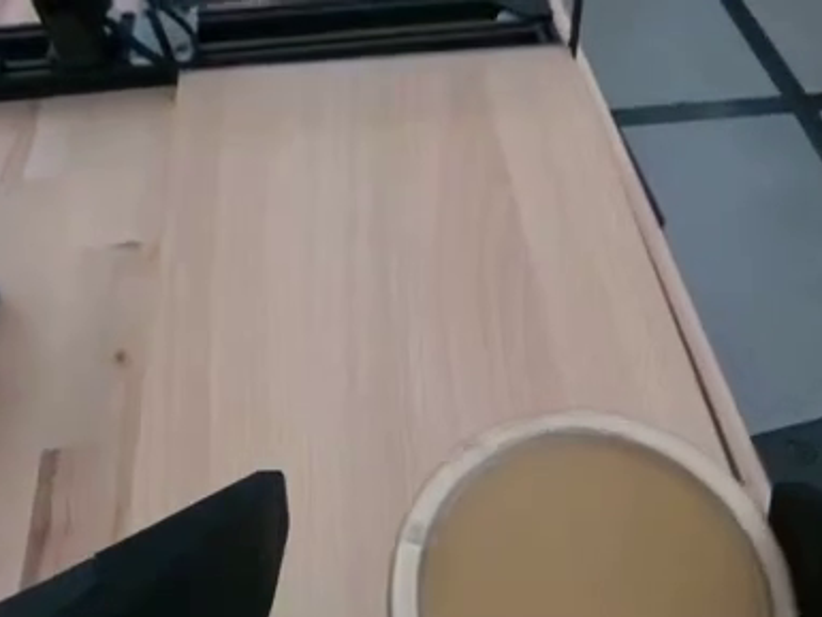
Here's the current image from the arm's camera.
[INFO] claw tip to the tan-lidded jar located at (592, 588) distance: 15 mm
